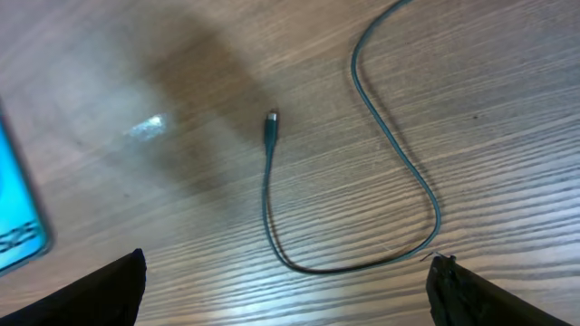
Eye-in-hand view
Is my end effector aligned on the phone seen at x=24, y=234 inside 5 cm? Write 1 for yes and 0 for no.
0
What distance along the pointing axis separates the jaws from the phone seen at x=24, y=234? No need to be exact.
The phone seen at x=24, y=234: 4 cm.
